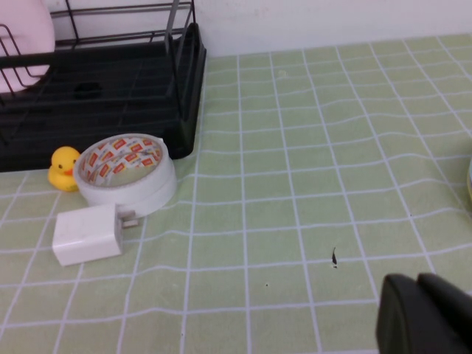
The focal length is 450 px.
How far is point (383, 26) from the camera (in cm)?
65.8
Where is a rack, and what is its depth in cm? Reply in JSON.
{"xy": [108, 85], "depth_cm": 58.0}
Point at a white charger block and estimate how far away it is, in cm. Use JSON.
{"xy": [87, 232], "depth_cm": 37.6}
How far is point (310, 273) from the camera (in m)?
0.353
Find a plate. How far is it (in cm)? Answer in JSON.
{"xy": [26, 18], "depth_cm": 57.2}
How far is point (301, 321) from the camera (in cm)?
32.4
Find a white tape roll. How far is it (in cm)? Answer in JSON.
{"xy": [125, 169], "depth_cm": 47.5}
